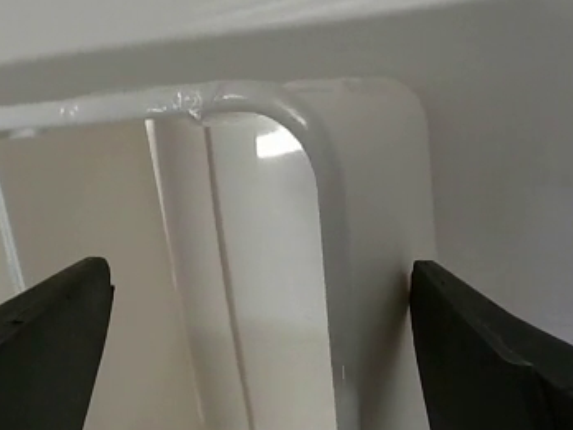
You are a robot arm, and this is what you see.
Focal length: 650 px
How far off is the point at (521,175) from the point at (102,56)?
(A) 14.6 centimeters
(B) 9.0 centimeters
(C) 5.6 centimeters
A
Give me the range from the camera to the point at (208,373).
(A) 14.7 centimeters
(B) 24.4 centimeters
B
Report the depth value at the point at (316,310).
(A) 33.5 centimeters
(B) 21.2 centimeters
B
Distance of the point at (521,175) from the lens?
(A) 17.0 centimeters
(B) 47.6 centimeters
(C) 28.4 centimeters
A
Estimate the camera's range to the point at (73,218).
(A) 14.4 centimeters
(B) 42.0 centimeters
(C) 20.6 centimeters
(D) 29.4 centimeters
C
